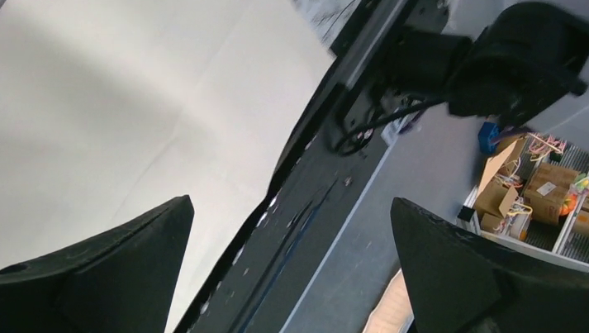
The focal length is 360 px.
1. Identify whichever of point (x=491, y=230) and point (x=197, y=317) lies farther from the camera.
Point (x=491, y=230)
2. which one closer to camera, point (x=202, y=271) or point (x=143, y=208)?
Point (x=143, y=208)
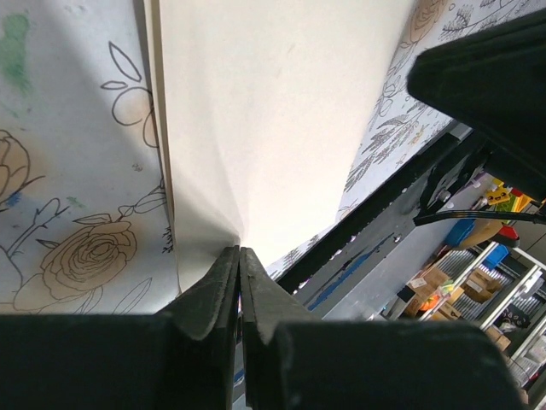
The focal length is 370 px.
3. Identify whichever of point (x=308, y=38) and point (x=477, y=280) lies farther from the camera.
Point (x=477, y=280)
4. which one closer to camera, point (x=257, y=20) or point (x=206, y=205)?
Point (x=257, y=20)
